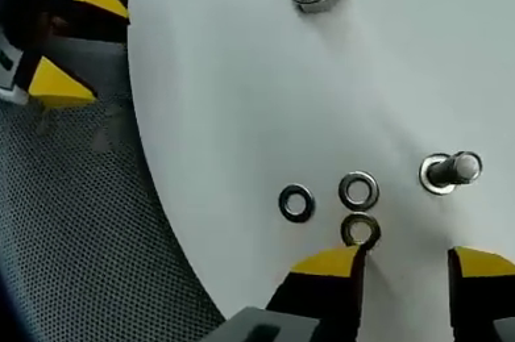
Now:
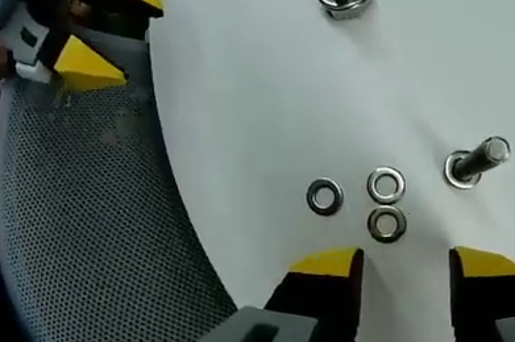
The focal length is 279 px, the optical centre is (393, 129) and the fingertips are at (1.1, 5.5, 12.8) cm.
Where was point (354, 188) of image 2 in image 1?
[326, 194]
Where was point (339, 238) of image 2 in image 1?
[312, 245]
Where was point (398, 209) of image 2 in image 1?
[371, 215]
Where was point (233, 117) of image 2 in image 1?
[207, 124]
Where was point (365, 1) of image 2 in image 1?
out of view
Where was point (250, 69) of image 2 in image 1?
[222, 71]
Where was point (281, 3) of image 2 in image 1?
out of view
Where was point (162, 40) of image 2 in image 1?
[140, 44]
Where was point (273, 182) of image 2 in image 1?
[246, 188]
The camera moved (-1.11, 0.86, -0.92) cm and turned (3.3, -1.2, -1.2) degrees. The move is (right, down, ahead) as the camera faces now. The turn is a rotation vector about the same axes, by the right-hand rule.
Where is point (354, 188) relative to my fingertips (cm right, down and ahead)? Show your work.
Match in image 1: (326, 194)
Lens distortion: too large to triangulate
Depth by eye ~ 14.1 cm
Right of the camera = (x - centre x) * depth / focal length = (354 - 393) * 14.1 / 279 = -2.0 cm
Down from the camera = (y - centre y) * depth / focal length = (188 - 129) * 14.1 / 279 = 3.0 cm
Offset = (right, down, depth) - fingertips = (-2.0, 3.0, 14.1) - (1.1, 5.5, 12.8) = (-3.1, -2.5, 1.3) cm
Between the fingers? no
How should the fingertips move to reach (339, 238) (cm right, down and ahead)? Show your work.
Match in image 1: (312, 245)
Lens distortion: too large to triangulate
Depth by eye ~ 13.4 cm
Right of the camera ~ -2.8 cm
Down from the camera ~ 5.7 cm
Offset = (right, down, depth) - fingertips = (-2.8, 5.7, 13.4) - (1.1, 5.5, 12.8) = (-3.9, 0.2, 0.6) cm
Between the fingers? maybe
